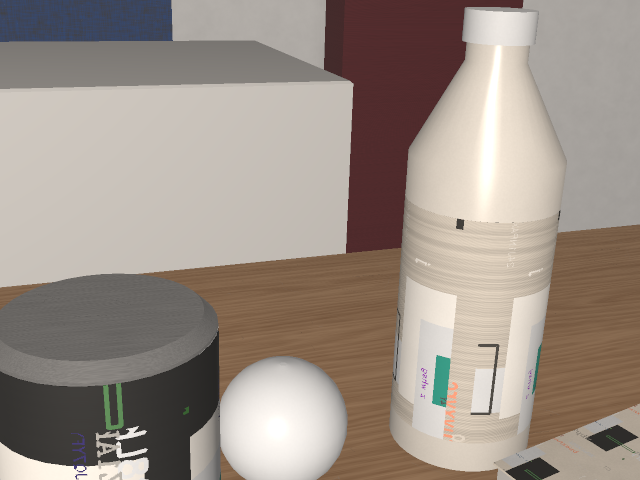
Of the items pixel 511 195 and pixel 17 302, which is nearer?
pixel 17 302

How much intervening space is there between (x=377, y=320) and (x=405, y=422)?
5.54 inches

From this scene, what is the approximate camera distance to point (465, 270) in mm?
331

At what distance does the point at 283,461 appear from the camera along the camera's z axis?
0.319 metres

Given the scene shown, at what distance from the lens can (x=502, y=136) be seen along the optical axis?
31.7 cm

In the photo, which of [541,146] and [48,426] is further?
[541,146]

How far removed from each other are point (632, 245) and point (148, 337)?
540 mm

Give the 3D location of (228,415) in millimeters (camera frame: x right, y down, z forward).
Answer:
(-38, 73, 328)

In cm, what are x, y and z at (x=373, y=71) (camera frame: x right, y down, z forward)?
(18.6, -58.7, 276.4)

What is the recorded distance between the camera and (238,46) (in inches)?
62.77

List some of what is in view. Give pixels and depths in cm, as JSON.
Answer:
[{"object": "ball", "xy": [282, 420], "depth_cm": 31.8}]

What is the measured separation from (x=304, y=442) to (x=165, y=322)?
0.118 metres

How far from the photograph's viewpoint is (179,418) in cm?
21.5

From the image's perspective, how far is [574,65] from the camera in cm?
295.7

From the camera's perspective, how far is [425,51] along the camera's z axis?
9.201 ft

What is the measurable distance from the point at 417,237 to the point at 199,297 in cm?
13.1

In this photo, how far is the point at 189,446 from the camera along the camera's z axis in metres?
0.221

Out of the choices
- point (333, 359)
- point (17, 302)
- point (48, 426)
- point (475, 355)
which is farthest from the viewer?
point (333, 359)
